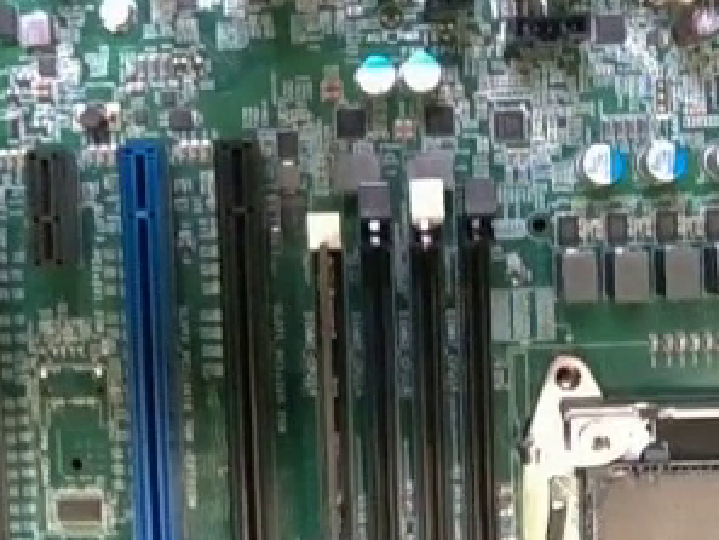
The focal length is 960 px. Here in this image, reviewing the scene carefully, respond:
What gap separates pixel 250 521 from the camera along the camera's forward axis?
0.669 feet

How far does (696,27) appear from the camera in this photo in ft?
0.631

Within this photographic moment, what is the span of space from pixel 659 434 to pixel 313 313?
7.7cm

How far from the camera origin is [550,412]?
207mm

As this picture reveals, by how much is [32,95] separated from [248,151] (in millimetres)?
51

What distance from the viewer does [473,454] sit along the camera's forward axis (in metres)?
0.205

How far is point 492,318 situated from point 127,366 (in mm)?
80

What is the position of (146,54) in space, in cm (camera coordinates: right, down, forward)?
(-4.7, -4.7, 20.3)

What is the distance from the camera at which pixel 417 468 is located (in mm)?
208

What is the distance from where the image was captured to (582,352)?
0.684 feet

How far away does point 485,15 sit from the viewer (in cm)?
20.3

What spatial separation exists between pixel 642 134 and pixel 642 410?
0.058 metres

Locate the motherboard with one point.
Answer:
[90, 83]

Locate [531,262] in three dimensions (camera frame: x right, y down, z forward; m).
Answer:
(0.036, -0.002, 0.207)

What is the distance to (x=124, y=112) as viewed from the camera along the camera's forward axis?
20.4 cm
